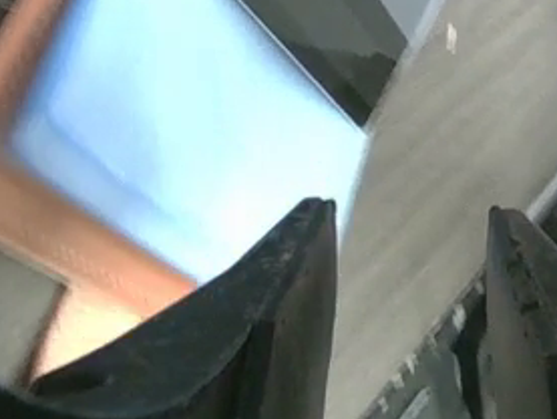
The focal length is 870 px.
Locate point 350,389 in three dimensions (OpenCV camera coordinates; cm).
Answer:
(2.2, 5.2, 26.2)

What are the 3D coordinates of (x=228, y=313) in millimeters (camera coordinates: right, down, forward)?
(-5, 11, 98)

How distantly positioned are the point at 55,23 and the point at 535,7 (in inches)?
8.49

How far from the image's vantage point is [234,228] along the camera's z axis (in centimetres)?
18.5

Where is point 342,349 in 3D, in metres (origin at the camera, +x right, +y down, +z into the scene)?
(0.019, 0.039, 0.253)

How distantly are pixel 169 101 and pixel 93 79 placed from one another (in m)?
0.02

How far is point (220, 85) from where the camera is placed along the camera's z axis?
0.573ft

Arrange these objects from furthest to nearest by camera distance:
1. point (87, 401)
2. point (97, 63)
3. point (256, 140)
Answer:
1. point (256, 140)
2. point (97, 63)
3. point (87, 401)

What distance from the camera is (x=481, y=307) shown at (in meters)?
0.32

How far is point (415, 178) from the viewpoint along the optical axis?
265mm

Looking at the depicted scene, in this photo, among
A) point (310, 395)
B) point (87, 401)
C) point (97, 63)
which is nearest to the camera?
point (87, 401)

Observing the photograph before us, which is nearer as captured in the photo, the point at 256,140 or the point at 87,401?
the point at 87,401

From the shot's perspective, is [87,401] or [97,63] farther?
[97,63]

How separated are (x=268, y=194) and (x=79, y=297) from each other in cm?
4.6

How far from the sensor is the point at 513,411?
111mm

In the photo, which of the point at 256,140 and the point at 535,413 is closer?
the point at 535,413

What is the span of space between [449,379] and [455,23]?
0.13 meters

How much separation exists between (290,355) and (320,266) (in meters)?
0.03

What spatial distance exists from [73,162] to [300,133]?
0.216 ft

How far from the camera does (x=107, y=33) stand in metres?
0.15

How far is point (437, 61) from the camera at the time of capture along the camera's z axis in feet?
0.86

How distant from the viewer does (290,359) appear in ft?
0.35

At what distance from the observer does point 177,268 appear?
0.17m
